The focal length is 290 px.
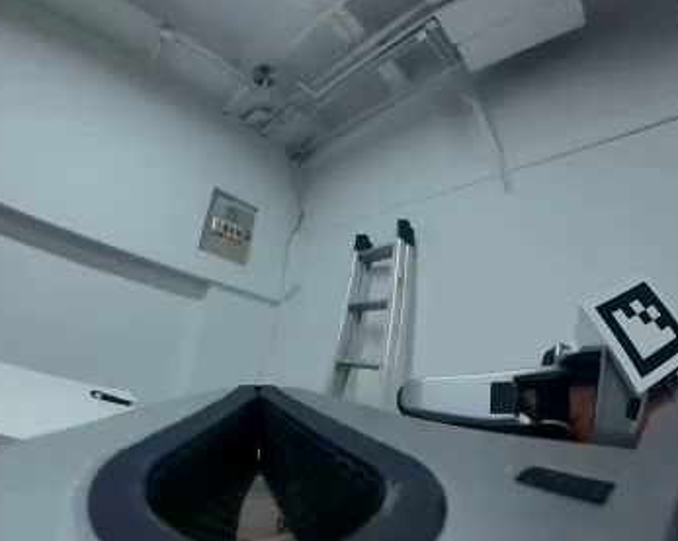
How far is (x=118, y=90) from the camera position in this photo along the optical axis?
162.5 centimetres

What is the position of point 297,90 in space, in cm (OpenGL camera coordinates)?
(-30.2, 162.0, -237.3)

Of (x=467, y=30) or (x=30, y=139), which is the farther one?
(x=467, y=30)

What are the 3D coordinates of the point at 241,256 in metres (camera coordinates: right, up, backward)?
(-0.829, 0.112, -2.427)

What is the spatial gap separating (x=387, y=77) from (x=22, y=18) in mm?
3169

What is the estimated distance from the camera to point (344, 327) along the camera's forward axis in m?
1.98

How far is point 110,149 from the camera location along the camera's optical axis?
1577 mm

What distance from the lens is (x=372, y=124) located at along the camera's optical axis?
2.72 m

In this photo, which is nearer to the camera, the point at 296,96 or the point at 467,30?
the point at 467,30

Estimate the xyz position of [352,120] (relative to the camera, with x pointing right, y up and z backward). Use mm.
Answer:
(183, 1440, -2688)

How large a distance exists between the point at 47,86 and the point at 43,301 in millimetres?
1582

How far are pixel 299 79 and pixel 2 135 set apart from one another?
97.78 inches

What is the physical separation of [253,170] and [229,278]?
3.590ft

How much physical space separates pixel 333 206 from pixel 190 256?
1359mm

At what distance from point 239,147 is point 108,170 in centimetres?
128.1

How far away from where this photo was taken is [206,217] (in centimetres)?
219.6

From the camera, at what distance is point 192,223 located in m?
2.08

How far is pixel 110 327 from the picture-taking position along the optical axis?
5.334ft

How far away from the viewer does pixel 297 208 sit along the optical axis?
9.971 feet

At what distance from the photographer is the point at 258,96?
237.4cm

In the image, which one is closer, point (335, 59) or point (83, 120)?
point (83, 120)
